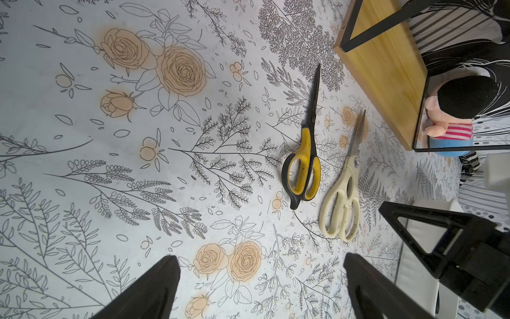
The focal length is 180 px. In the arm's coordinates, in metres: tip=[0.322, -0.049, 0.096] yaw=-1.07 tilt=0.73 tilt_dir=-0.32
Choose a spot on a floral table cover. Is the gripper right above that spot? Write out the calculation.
Floral table cover: at (154, 97)
Spot straight below the gripper: (207, 219)
Gap right in the picture ≈ -0.042 m
Gap up in the picture ≈ 0.097 m
Picture right, in the arm's axes = (cos(yaw), sin(yaw)) = (cos(-1.07), sin(-1.07)) = (0.480, -0.877)
Picture up, in the arm's axes = (-sin(yaw), cos(yaw)) = (0.877, 0.480)
Move = gap right · picture right + gap up · picture up = -0.042 · (0.480, -0.877) + 0.097 · (0.877, 0.480) = (0.065, 0.083) m
Target = tip + move = (0.322, -0.049) + (0.065, 0.083) = (0.387, 0.034) m
Distance to move = √(0.065² + 0.083²) = 0.105 m
Lined up (within 0.02 m)? 0.105 ≥ 0.02, so no
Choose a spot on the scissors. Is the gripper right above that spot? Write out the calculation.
Scissors: at (346, 206)
Spot straight below the gripper: (207, 219)
Gap right in the picture ≈ 0.201 m
Gap up in the picture ≈ -0.013 m, after correcting for the viewing angle (in raw pixels, the point is above the landing spot)
Picture right, in the arm's axes = (cos(yaw), sin(yaw)) = (cos(-1.07), sin(-1.07)) = (0.480, -0.877)
Picture up, in the arm's axes = (-sin(yaw), cos(yaw)) = (0.877, 0.480)
Move = gap right · picture right + gap up · picture up = 0.201 · (0.480, -0.877) + (-0.013) · (0.877, 0.480) = (0.085, -0.183) m
Target = tip + move = (0.322, -0.049) + (0.085, -0.183) = (0.407, -0.232) m
Distance to move = √(0.085² + (-0.183)²) = 0.202 m
Lined up (within 0.02 m)? 0.202 ≥ 0.02, so no
